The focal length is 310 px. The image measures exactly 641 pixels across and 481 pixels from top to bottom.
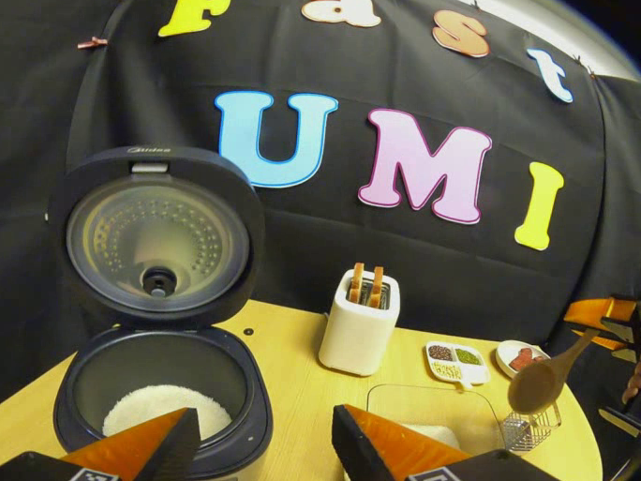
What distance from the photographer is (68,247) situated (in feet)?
0.76

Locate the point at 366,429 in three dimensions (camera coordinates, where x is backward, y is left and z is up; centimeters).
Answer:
(-10.3, -2.4, -8.9)

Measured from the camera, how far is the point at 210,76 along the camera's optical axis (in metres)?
0.72

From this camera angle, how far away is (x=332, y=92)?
0.74 m

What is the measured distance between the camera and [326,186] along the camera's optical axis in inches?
31.30

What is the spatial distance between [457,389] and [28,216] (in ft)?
3.99

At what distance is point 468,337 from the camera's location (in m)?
0.84

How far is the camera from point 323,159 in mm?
782

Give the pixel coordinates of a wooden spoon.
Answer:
(543,380)

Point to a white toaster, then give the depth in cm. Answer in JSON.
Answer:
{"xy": [360, 321], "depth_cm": 50.4}

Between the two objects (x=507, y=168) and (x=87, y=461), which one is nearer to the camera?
(x=87, y=461)

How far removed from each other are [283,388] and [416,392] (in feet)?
0.82

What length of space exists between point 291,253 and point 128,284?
545 millimetres

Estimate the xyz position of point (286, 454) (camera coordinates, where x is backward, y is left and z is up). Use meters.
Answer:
(-0.310, 0.032, -0.329)

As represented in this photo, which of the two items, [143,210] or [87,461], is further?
[143,210]

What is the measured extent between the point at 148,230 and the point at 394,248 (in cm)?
66.5

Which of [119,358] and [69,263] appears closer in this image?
[69,263]

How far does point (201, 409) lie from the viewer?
31.1cm

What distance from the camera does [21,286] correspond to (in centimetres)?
52.7

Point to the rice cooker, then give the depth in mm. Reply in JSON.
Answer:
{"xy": [163, 400], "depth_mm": 304}

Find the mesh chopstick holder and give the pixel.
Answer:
[529,428]
